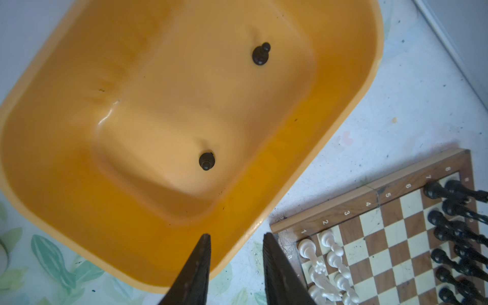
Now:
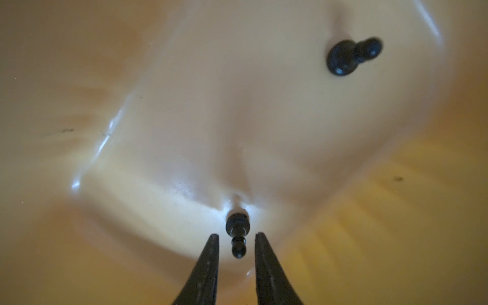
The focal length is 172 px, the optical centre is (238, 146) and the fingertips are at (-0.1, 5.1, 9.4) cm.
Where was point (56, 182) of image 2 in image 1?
[86, 130]
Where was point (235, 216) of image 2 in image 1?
[205, 154]
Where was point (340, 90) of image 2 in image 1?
[261, 73]
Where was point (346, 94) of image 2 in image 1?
[265, 75]
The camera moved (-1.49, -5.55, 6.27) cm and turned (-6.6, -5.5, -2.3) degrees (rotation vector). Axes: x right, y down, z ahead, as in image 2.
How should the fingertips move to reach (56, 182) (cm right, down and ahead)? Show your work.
Match in image 1: (86, 130)
Lens distortion: small
Corrected for the turn = (86, 130) rotated by (6.6, 5.5, 2.3) degrees = (112, 106)
Parallax in y = 106 - 182 = -76 px
Pixels from centre = 106 - 146 = -40 px
Depth = (focal length * move down - pixels from centre * move ahead) / parallax = (172 * (-5.55) - (-40) * 6.27) / (-76) = (-954.6 - (-250.8)) / (-76) = -703.8 / (-76) = 9.3 cm
Right of the camera = (x - centre x) * depth / focal length = (56 - 238) * 9.3 / 172 = -9.8 cm
Down from the camera = (y - centre y) * depth / focal length = (182 - 146) * 9.3 / 172 = 1.9 cm
Offset = (right, down, depth) - fingertips = (-9.8, 1.9, 9.3) - (-0.1, 5.1, 9.4) = (-9.7, -3.2, -0.1) cm
Between the fingers? no
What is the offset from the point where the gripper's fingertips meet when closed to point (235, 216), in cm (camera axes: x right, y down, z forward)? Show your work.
Match in image 1: (205, 154)
Lens distortion: small
Corrected for the turn = (205, 154) rotated by (6.6, 5.5, 2.3) degrees = (222, 133)
Parallax in y = 133 - 216 = -83 px
Pixels from centre = 133 - 146 = -13 px
Depth = (focal length * move down - pixels from centre * move ahead) / parallax = (172 * (-5.55) - (-13) * 6.27) / (-83) = (-954.6 - (-81.51)) / (-83) = -873.09 / (-83) = 10.5 cm
Right of the camera: about -0.2 cm
Down from the camera: about 4.0 cm
Offset = (right, down, depth) - fingertips = (-0.2, 4.0, 10.5) - (-0.1, 5.1, 9.4) = (-0.1, -1.1, 1.1) cm
Between the fingers? maybe
